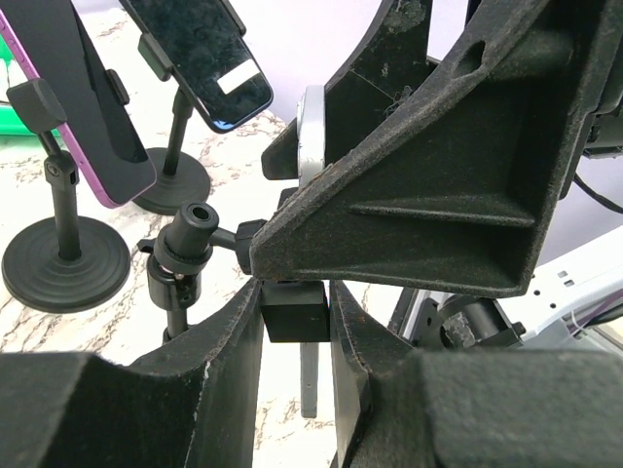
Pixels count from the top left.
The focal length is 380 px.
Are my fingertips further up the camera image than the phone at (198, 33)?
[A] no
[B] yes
A
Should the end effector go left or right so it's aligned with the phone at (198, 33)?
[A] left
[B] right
A
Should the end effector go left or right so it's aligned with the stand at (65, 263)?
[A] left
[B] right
A
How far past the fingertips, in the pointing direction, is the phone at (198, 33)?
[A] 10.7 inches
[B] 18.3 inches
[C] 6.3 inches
A
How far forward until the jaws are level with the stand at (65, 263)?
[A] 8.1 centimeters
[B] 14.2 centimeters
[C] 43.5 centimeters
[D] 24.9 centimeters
B
